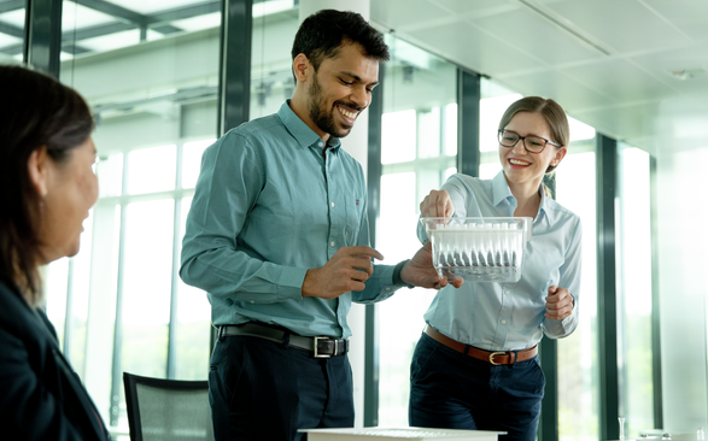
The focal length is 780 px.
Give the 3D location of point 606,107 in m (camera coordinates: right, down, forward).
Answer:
(2.09, -0.94, 6.48)

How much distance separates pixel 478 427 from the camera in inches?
85.2

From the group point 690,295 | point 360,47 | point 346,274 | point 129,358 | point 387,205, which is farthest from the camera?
point 387,205

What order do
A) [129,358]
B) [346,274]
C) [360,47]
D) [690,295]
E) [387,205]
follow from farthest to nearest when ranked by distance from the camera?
1. [387,205]
2. [129,358]
3. [360,47]
4. [346,274]
5. [690,295]

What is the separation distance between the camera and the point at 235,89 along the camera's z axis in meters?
3.93

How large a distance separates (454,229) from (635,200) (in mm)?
6338

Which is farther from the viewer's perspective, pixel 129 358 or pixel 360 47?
pixel 129 358

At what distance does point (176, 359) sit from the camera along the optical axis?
3.68m

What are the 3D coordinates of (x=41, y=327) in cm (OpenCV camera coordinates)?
(-33, 11, 83)

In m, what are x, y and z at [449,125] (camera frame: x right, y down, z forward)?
(0.68, -0.67, 5.55)

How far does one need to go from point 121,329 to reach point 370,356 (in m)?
1.83

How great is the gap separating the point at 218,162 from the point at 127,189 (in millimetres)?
1821

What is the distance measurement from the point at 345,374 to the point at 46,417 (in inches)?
44.1

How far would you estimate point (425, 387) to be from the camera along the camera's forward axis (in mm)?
2204

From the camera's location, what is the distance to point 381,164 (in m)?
4.92

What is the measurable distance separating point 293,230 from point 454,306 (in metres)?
0.69

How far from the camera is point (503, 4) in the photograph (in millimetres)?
4588

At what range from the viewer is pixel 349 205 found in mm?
1968

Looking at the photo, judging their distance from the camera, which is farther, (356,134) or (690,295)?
(356,134)

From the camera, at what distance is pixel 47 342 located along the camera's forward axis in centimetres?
82

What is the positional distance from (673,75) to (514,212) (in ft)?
12.3

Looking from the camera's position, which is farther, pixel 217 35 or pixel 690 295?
pixel 217 35

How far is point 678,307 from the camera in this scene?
0.41 meters
